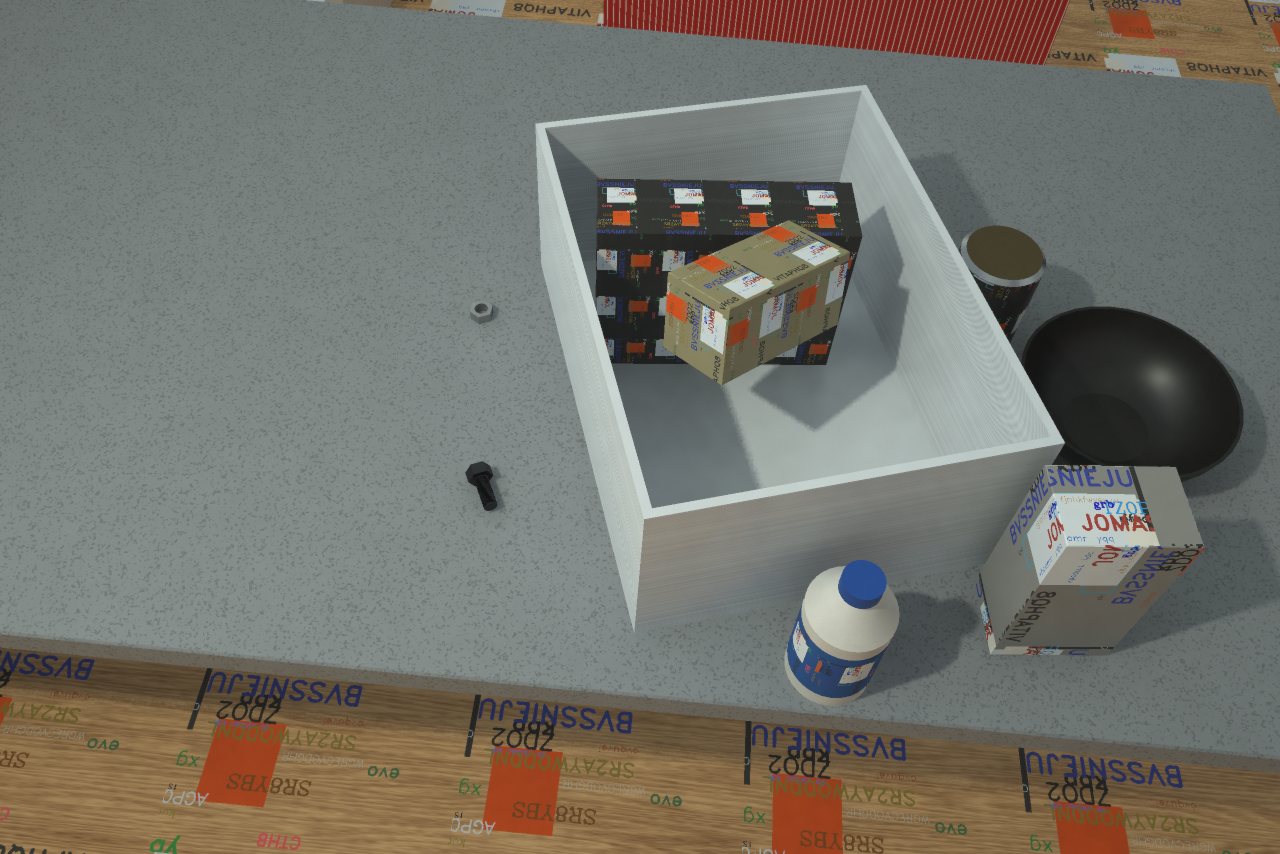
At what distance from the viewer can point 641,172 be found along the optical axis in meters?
1.006

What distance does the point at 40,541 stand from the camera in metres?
0.880

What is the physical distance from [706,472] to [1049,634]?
29.8 centimetres

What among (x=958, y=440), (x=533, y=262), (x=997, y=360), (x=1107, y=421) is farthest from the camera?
(x=533, y=262)

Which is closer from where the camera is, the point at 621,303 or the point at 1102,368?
the point at 621,303

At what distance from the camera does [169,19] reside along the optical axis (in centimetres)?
128.4

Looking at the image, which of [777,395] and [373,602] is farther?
[777,395]

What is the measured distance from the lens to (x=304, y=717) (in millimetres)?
1499

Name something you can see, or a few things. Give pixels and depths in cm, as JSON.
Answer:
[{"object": "bolt", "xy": [482, 483], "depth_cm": 91.3}]

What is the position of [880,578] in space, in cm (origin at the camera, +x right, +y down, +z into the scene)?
(16.0, 10.1, 73.8)

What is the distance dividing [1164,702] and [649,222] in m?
0.540

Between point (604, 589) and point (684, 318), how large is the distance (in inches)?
8.81

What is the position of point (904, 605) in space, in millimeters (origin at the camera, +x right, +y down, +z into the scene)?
(210, 142, 879)

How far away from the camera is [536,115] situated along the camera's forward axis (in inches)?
47.69

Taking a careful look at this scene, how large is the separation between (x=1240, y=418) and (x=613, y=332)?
533 millimetres

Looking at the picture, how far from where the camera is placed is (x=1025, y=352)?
96.0 cm

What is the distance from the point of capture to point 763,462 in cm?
95.1

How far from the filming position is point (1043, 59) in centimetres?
217.6
